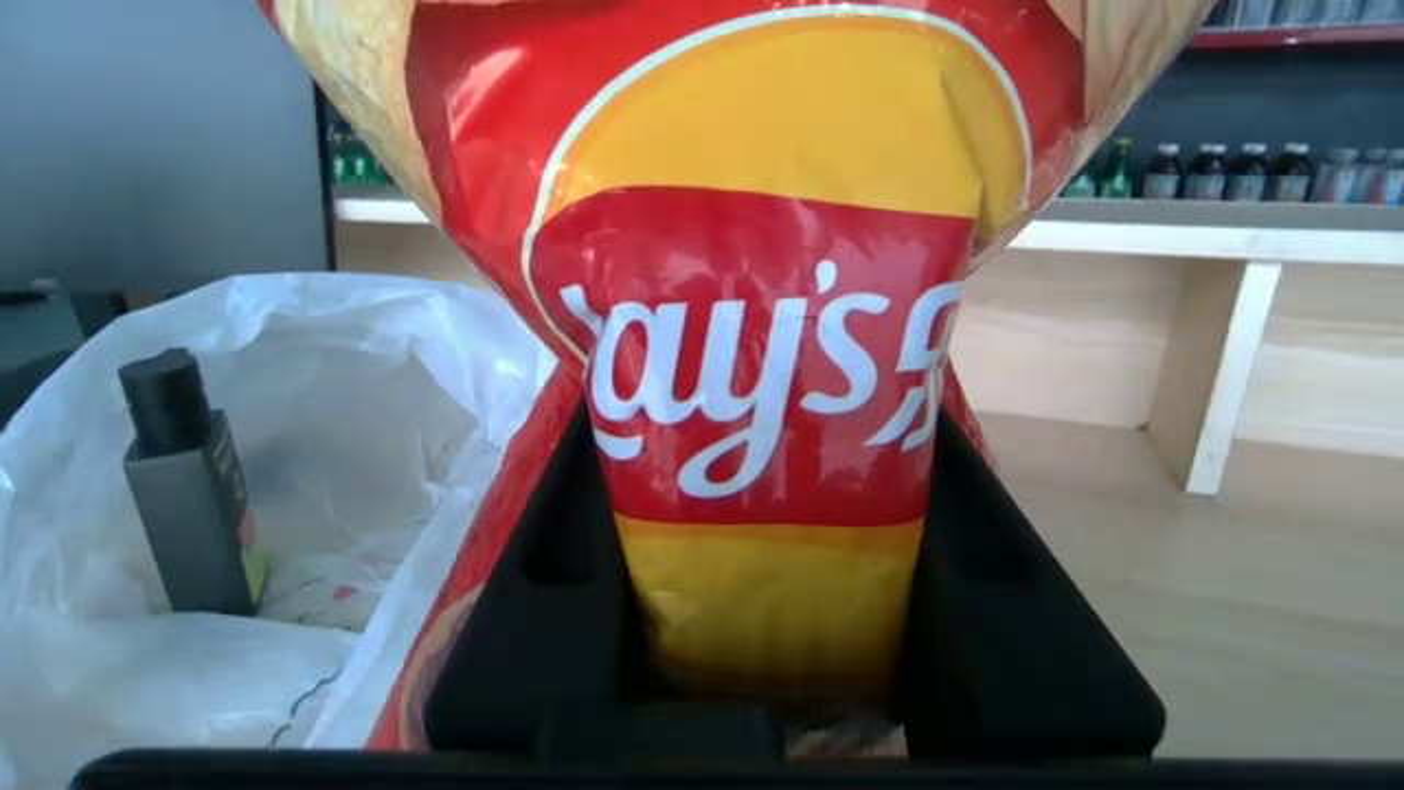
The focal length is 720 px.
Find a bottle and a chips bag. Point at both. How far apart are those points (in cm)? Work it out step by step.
Bottle: pixel (189, 494), depth: about 36.2 cm
Chips bag: pixel (766, 418), depth: about 6.8 cm
Gap in the image plane: about 26.8 cm
Depth gap = 36.2 - 6.8 = 29.4 cm
Total distance = sqrt(gap in the image plane^2 + depth gap^2) = sqrt(26.8^2 + 29.4^2) = 39.8 cm
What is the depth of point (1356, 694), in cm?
30.9
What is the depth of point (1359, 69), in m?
1.47
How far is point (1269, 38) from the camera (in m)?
1.46
